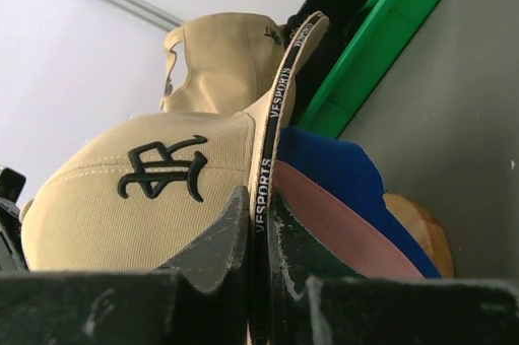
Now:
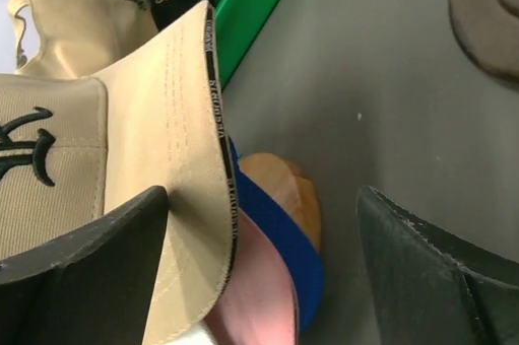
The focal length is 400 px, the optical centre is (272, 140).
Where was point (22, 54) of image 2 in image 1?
[169, 83]
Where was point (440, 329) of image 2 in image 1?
on the gripper
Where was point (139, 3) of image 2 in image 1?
[276, 38]
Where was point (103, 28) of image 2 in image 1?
[243, 62]
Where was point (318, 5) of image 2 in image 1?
[460, 42]
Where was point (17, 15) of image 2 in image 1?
[171, 50]
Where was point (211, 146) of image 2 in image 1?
moved
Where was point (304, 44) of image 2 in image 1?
[442, 82]
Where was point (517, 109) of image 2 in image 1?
out of view
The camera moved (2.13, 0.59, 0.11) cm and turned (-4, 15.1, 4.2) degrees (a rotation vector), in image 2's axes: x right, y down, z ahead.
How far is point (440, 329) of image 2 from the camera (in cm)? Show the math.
Same point in image 1: it moves with the camera, so can't triangulate
Depth by eye ≈ 7.9 cm
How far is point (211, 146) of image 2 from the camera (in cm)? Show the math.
Same point in image 1: it moved, so can't triangulate
Depth by eye ≈ 13.6 cm
